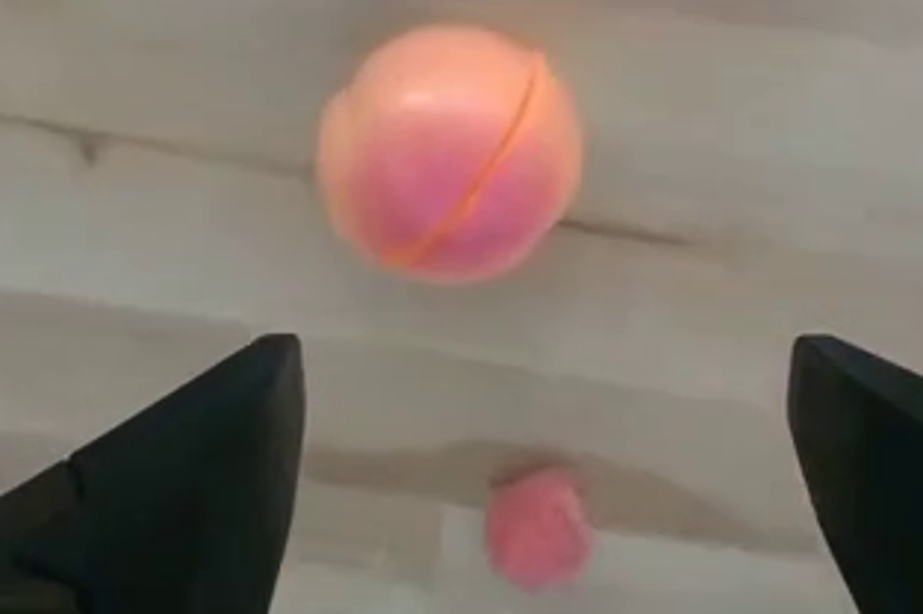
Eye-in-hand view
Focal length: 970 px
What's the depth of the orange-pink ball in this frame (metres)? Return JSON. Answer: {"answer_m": 0.175}
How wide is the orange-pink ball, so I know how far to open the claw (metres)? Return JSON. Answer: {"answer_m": 0.052}
